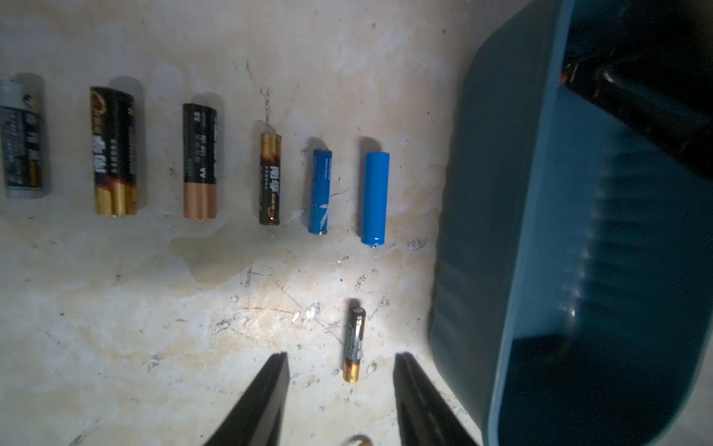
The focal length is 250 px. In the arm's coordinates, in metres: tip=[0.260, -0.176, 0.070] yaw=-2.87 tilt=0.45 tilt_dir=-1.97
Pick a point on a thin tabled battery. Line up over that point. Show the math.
Thin tabled battery: at (199, 115)
Going straight down, the gripper lands at: (320, 301)
Error right in the image ≈ -0.055 m
Error up in the image ≈ 0.093 m
Image right, in the arm's axes = (cos(yaw), sin(yaw)) = (cos(-2.87), sin(-2.87)) = (-0.963, -0.268)
Image up, in the arm's axes = (-sin(yaw), cos(yaw)) = (0.268, -0.963)
Move = error right · image right + error up · image up = -0.055 · (-0.963, -0.268) + 0.093 · (0.268, -0.963) = (0.078, -0.075) m
Target = tip + move = (0.260, -0.176) + (0.078, -0.075) = (0.338, -0.251) m
Distance to move = √(0.078² + (-0.075)²) = 0.108 m
Lined up before moving (within 0.02 m)? 0.108 ≥ 0.02, so no
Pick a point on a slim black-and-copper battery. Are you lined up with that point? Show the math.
Slim black-and-copper battery: at (357, 314)
Going straight down, the gripper lands at: (320, 301)
Error right in the image ≈ 0.021 m
Error up in the image ≈ -0.008 m
Image right, in the arm's axes = (cos(yaw), sin(yaw)) = (cos(-2.87), sin(-2.87)) = (-0.963, -0.268)
Image up, in the arm's axes = (-sin(yaw), cos(yaw)) = (0.268, -0.963)
Move = error right · image right + error up · image up = 0.021 · (-0.963, -0.268) + (-0.008) · (0.268, -0.963) = (-0.022, 0.002) m
Target = tip + move = (0.260, -0.176) + (-0.022, 0.002) = (0.238, -0.174) m
Distance to move = √((-0.022)² + 0.002²) = 0.022 m
Lined up (within 0.02 m)? 0.022 ≥ 0.02, so no
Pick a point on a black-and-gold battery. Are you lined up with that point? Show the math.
Black-and-gold battery: at (112, 103)
Going straight down, the gripper lands at: (320, 301)
Error right in the image ≈ -0.086 m
Error up in the image ≈ 0.096 m
Image right, in the arm's axes = (cos(yaw), sin(yaw)) = (cos(-2.87), sin(-2.87)) = (-0.963, -0.268)
Image up, in the arm's axes = (-sin(yaw), cos(yaw)) = (0.268, -0.963)
Move = error right · image right + error up · image up = -0.086 · (-0.963, -0.268) + 0.096 · (0.268, -0.963) = (0.109, -0.069) m
Target = tip + move = (0.260, -0.176) + (0.109, -0.069) = (0.369, -0.245) m
Distance to move = √(0.109² + (-0.069)²) = 0.129 m
Lined up (within 0.02 m)? 0.129 ≥ 0.02, so no
